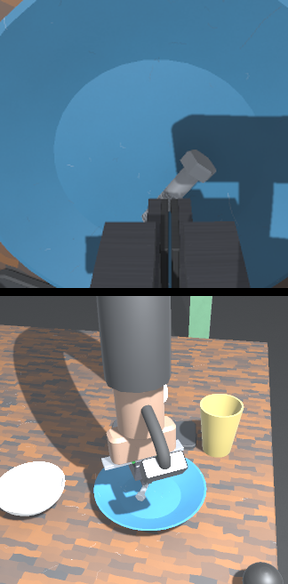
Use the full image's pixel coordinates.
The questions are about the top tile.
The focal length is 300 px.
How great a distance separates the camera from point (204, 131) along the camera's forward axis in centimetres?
11.4

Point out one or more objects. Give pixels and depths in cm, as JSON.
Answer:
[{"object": "plate", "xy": [152, 94], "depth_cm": 11.0}, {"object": "bolt", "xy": [187, 177], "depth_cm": 11.2}]

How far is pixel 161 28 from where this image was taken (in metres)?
0.093

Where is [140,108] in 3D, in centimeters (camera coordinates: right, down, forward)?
(-0.1, -1.4, 11.2)

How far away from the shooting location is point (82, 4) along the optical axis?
0.084m

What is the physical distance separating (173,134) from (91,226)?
6.2cm

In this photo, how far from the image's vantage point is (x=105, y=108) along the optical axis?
113mm

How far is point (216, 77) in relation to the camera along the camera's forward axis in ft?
0.342

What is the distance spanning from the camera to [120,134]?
0.386ft

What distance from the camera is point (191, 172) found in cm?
10.8

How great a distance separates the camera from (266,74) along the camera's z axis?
0.096 metres

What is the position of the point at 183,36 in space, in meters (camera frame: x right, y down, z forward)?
(0.012, -0.036, 0.095)
